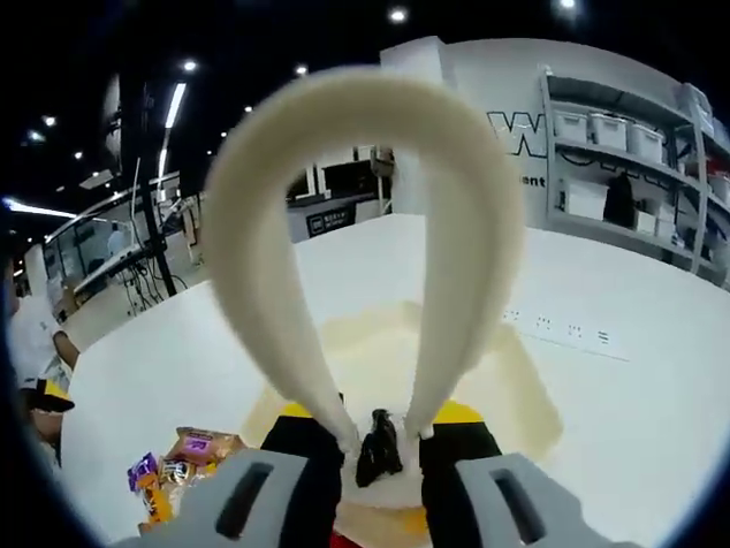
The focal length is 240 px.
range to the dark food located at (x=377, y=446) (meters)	0.107
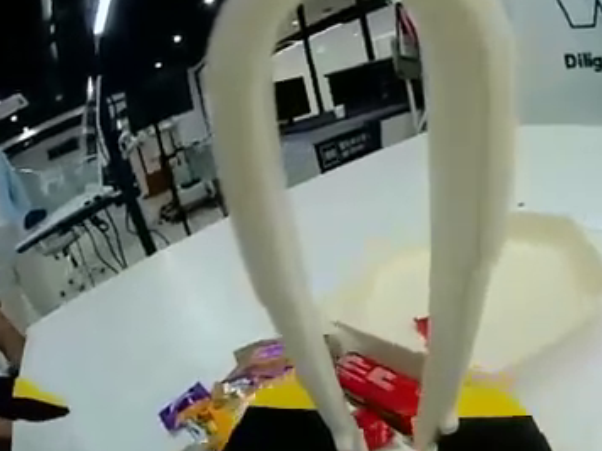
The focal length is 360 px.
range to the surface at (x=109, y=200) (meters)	0.726
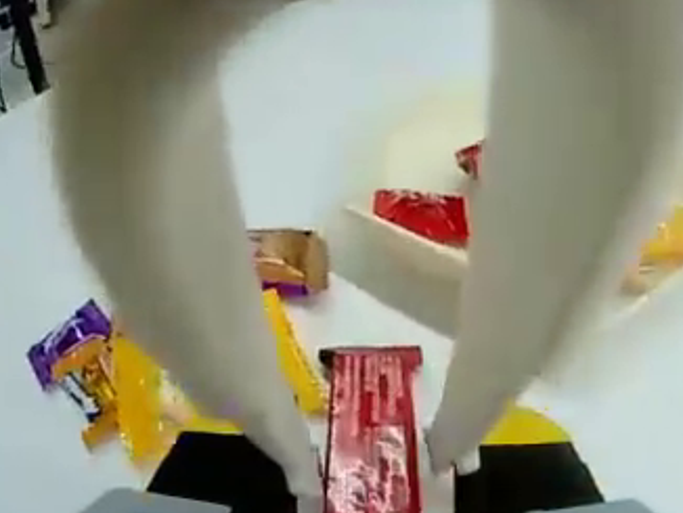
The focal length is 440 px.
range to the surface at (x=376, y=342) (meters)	0.174
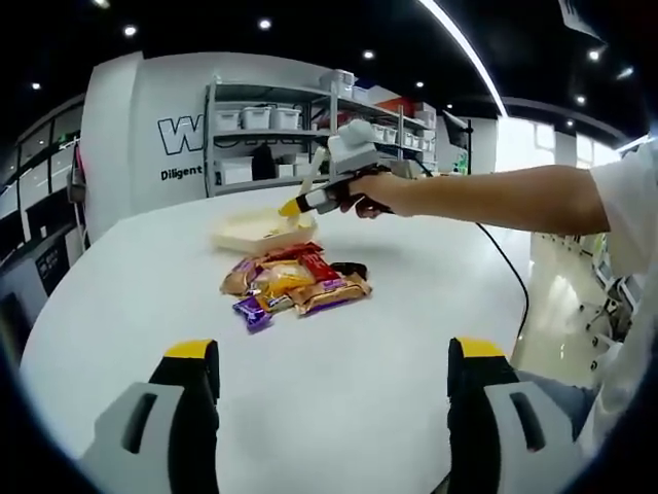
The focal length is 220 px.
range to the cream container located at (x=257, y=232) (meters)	0.423
